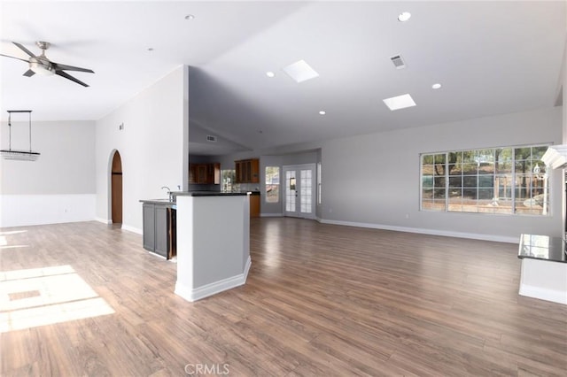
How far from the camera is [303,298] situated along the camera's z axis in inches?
109

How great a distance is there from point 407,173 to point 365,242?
263 cm

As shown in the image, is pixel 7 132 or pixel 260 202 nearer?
pixel 7 132

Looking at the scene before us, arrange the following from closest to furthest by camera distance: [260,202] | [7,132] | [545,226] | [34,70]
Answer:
[34,70] < [545,226] < [7,132] < [260,202]

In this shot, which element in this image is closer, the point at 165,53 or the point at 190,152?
the point at 165,53

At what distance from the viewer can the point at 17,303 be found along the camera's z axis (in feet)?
8.57

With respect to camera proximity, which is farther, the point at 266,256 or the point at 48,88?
the point at 48,88

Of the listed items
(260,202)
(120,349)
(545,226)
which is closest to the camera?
(120,349)

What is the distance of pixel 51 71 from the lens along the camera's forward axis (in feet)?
12.7

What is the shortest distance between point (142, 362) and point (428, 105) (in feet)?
20.9

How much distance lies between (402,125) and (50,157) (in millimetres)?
10181

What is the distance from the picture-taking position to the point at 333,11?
359 centimetres

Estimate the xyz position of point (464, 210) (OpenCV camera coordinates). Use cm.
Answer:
(424, 51, 639)

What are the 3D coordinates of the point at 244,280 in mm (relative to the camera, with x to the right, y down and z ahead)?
(-452, 1075, 3203)

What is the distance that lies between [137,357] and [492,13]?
16.6 feet

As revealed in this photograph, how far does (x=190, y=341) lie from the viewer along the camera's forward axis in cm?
198

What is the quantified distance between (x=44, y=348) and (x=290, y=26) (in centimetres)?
436

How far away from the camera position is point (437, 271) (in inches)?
147

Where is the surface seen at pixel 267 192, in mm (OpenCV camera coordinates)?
(-652, 159, 10867)

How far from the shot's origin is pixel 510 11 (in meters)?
3.33

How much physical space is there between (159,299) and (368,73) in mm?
4761

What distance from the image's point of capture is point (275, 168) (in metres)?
10.9

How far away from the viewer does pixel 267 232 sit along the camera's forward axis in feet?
23.0
